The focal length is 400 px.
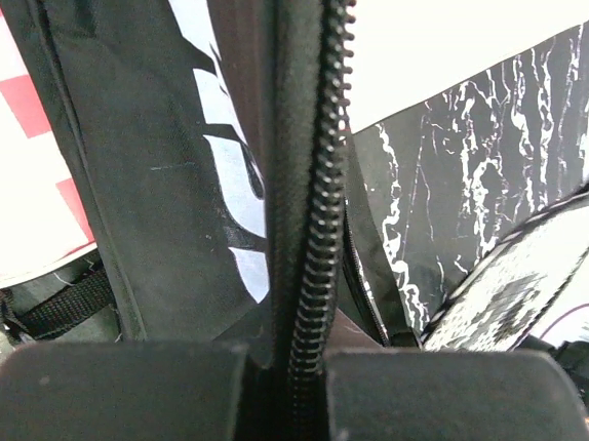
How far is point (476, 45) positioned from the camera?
317 mm

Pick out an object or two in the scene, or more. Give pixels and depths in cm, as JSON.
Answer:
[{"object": "bumpy zipper", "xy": [317, 232], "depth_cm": 6.7}]

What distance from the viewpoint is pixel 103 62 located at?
193 millimetres

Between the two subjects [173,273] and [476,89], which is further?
[476,89]

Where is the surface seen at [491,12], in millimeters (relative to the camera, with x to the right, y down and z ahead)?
(156, -164, 312)

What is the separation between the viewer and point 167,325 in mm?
256

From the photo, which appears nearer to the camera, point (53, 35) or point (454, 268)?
point (53, 35)

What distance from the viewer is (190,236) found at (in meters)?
0.249

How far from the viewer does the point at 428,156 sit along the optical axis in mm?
364

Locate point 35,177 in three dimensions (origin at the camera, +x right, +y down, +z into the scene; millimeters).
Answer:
(-111, -18, 172)

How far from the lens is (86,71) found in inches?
7.45

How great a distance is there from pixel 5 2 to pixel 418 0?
230 millimetres

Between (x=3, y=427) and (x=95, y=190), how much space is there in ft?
0.625

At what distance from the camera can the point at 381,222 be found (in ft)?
1.156

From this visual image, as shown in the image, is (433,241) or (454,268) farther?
(454,268)

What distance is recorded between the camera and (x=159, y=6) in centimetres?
18.6

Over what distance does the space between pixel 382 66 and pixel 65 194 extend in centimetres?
20.5

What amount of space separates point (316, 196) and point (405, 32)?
9.72 inches
